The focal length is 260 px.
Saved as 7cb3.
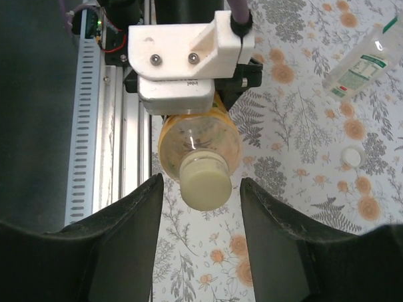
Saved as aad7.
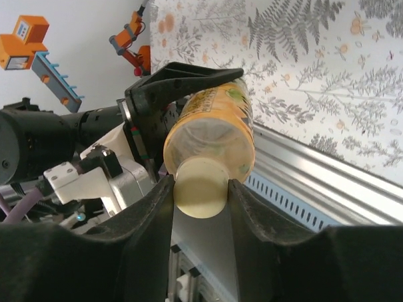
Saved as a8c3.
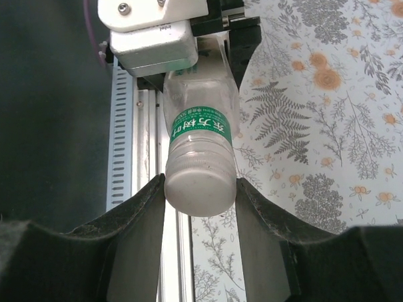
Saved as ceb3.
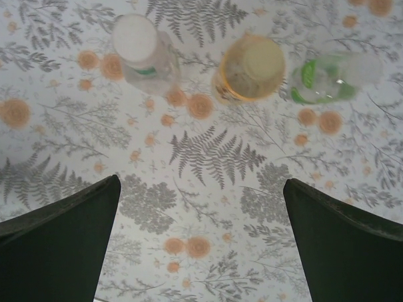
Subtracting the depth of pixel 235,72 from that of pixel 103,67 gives 17.1 centimeters.
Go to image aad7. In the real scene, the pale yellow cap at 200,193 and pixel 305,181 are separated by 32.0 centimeters, point to point.
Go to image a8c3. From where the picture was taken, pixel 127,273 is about 7.4 centimeters away.
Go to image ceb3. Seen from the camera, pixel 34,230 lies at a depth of 7.6 centimeters.
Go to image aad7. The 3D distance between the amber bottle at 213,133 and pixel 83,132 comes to 14.2 centimeters.
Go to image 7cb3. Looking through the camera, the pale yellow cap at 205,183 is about 14.6 centimeters away.
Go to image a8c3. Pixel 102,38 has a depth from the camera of 53.6 centimeters.
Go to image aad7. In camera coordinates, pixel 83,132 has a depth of 24.6 centimeters.
